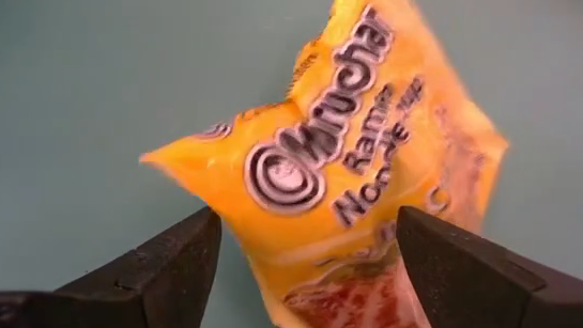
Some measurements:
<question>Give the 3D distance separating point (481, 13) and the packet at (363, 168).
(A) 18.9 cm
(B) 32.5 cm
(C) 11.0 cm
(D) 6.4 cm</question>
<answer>A</answer>
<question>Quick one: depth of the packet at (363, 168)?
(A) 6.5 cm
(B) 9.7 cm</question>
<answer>B</answer>
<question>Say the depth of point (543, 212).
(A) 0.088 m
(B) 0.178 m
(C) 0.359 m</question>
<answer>B</answer>
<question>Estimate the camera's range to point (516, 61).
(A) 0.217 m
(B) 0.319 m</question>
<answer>A</answer>
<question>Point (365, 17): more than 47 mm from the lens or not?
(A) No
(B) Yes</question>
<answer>B</answer>
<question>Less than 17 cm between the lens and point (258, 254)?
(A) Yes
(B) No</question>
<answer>A</answer>
